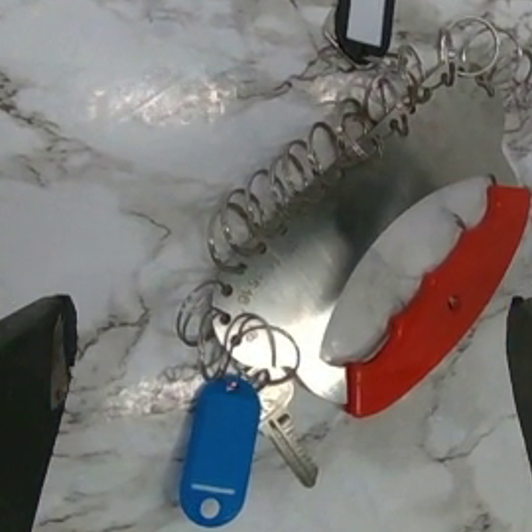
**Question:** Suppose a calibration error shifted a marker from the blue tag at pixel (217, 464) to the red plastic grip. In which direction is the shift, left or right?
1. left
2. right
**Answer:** 2. right

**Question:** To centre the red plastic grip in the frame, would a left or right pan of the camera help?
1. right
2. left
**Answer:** 1. right

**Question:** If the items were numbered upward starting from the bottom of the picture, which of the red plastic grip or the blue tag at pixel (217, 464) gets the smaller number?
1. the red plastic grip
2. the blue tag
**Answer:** 2. the blue tag

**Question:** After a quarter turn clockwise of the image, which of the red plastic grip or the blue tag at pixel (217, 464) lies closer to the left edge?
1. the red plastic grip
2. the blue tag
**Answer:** 2. the blue tag

